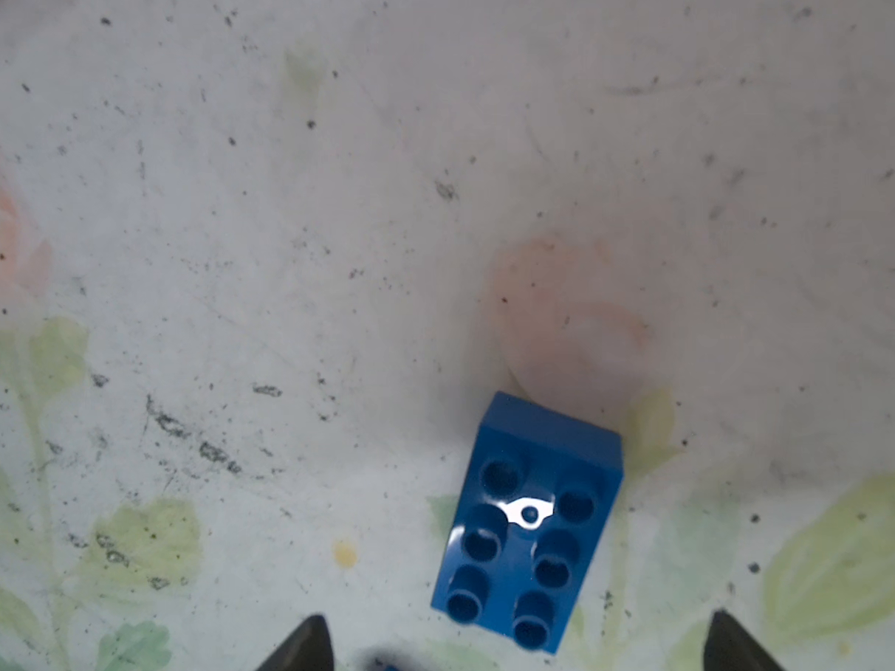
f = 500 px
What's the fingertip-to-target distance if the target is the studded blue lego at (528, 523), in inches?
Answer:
about 0.8 in
